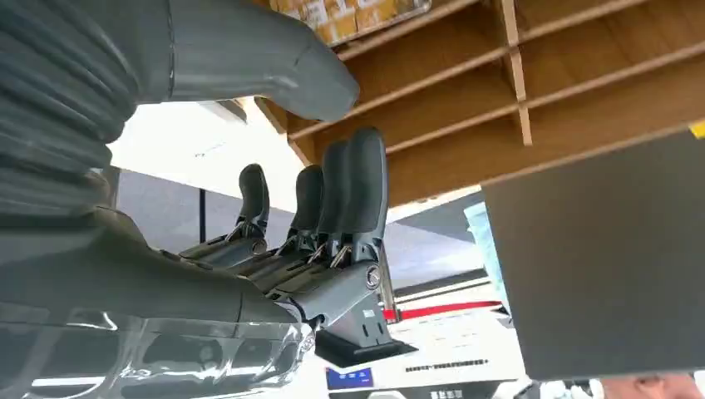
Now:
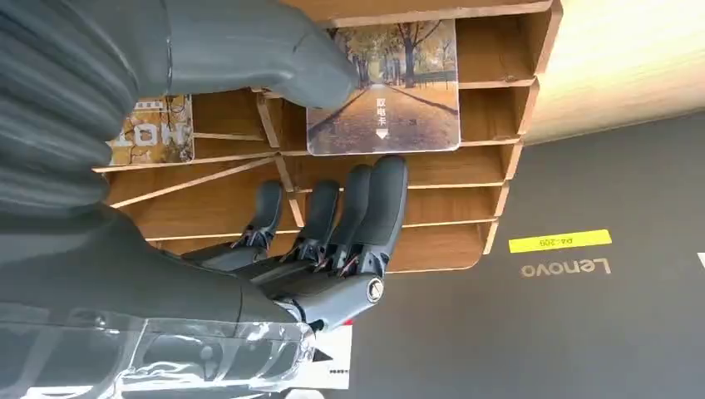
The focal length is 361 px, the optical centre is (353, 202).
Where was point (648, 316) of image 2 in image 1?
out of view
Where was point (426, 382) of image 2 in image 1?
[623, 309]
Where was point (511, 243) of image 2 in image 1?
[693, 126]
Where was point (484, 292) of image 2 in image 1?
[671, 190]
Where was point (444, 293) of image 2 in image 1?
[613, 203]
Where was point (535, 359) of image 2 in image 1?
out of view
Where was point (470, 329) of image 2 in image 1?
[666, 236]
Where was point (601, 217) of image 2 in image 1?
out of view
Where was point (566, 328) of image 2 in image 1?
out of view
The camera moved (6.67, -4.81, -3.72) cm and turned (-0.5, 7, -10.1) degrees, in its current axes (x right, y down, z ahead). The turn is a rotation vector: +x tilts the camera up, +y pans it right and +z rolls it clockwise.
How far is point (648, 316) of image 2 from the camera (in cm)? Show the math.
Same point in image 1: out of view, so can't triangulate
Depth ≈ 23.5 cm
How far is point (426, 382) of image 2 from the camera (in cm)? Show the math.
Same point in image 1: (623, 309)
Lens distortion: small
With the camera's turn undone = (623, 309) rotated by (0.5, -7, 10.1) degrees = (539, 336)
Shift in x = 539 - 426 = 113 px
Pixels from centre = 539 - 353 = 186 px
Depth = (focal length × move right - pixels from centre × move ahead) / shift = (361 × 6.67 - 186 × (-3.72)) / 113 = (2407.87 - (-691.92)) / 113 = 3099.79 / 113 = 27.4 cm
